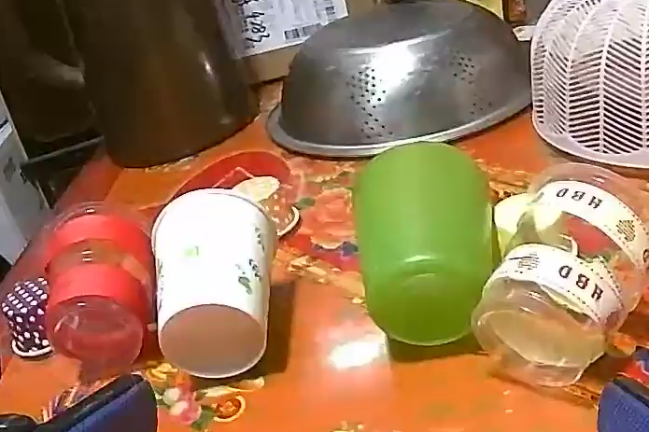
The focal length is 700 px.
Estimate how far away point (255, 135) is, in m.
0.63
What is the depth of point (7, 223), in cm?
120.8
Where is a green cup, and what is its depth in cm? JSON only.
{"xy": [426, 243], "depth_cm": 31.0}
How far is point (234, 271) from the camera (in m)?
0.33
